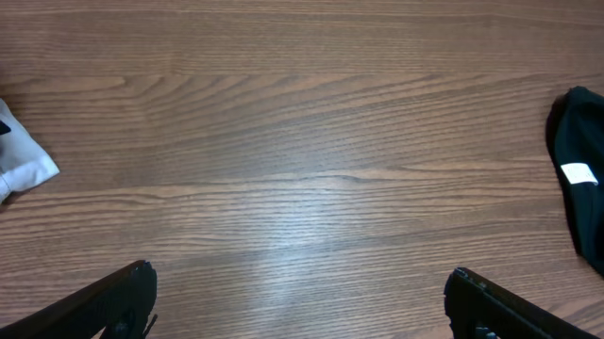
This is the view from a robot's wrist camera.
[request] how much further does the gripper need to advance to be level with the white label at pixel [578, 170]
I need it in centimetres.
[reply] around 25.8 centimeters
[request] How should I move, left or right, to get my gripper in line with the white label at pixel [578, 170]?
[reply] right
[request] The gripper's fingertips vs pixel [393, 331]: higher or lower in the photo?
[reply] higher
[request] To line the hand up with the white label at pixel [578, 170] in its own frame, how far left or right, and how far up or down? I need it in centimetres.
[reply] right by 33.1 centimeters, then down by 8.9 centimeters
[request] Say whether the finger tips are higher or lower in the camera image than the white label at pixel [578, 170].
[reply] lower
